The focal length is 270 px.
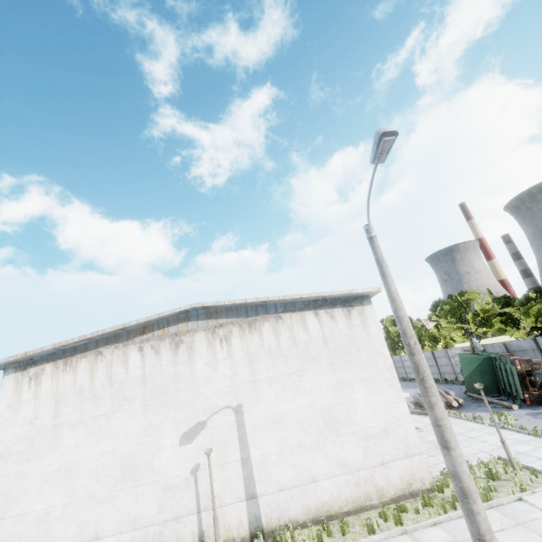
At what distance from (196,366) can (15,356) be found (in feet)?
23.9

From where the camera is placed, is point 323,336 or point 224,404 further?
point 323,336

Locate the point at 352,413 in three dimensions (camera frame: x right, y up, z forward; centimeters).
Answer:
(340, -593, 1127)

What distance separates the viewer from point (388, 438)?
11.0 metres

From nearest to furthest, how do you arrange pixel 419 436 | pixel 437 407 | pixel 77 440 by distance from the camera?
pixel 437 407, pixel 77 440, pixel 419 436

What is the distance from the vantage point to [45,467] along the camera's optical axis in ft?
33.8

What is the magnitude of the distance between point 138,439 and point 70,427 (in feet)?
9.07

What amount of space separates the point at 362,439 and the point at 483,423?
11.0 meters

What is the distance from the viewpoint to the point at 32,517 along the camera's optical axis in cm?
976

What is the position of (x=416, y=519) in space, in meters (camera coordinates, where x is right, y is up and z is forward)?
(4.86, -8.31, 9.06)

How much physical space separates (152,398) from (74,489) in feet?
12.7

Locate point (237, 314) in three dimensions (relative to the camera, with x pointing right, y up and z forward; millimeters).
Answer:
(-1553, -2024, 12578)

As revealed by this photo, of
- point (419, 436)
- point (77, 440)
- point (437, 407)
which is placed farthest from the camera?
point (419, 436)

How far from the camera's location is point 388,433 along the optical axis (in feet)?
36.3

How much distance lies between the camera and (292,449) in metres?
10.8

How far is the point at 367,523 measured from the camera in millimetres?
8961

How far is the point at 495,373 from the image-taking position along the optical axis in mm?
22578

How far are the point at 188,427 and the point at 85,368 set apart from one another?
511cm

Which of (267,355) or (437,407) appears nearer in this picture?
(437,407)

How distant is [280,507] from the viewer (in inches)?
397

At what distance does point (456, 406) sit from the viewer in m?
19.8

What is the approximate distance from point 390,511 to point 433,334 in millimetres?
42319
